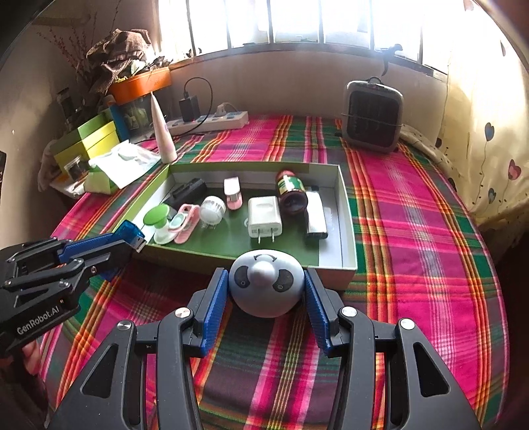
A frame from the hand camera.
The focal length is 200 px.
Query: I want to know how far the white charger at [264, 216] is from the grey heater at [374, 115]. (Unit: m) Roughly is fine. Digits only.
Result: 0.29
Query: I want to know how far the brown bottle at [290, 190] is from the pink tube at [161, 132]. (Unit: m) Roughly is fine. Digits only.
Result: 0.27
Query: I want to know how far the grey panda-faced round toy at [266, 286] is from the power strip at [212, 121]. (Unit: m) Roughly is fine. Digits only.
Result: 0.47
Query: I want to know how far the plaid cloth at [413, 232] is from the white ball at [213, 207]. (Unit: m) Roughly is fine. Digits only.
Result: 0.23
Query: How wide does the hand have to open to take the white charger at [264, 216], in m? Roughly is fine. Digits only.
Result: 0.03
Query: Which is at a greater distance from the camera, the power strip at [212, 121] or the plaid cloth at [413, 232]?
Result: power strip
